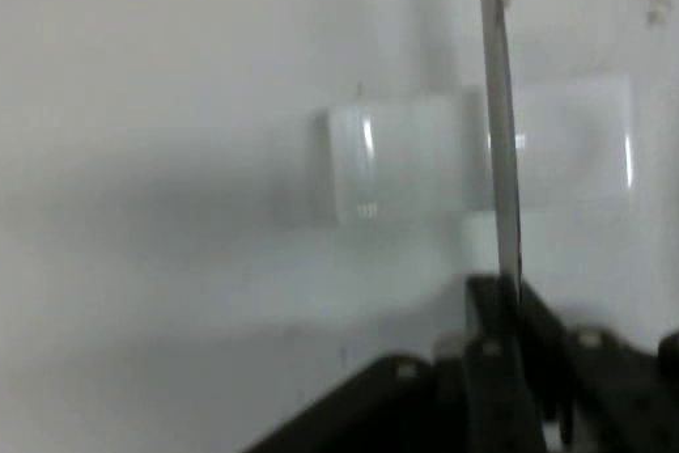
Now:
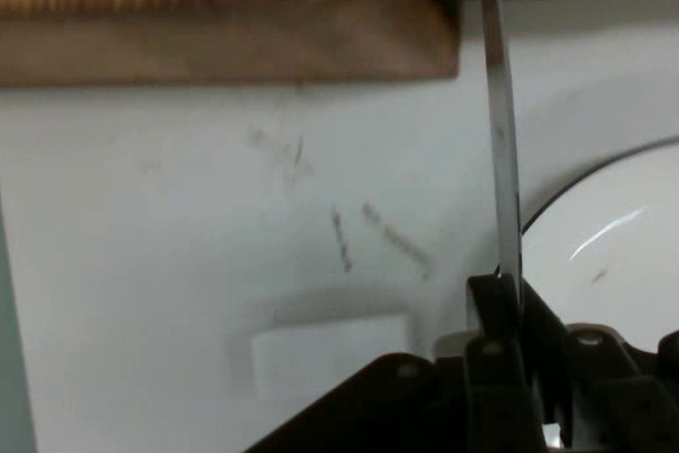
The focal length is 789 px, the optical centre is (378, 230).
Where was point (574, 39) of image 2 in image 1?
out of view
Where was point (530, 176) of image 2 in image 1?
out of view
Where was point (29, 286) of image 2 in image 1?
out of view
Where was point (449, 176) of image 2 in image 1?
out of view
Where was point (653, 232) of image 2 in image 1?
out of view
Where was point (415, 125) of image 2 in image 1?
out of view
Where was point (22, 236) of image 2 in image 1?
out of view
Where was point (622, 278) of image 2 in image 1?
out of view
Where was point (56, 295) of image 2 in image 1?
out of view
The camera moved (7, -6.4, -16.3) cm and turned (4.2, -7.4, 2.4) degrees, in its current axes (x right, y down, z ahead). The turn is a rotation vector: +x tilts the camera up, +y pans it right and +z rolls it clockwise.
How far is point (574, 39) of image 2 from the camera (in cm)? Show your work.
In image 1: out of view, so can't triangulate
Estimated depth ≈ 33.1 cm
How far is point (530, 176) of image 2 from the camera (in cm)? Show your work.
In image 1: out of view, so can't triangulate
Estimated depth ≈ 33.6 cm
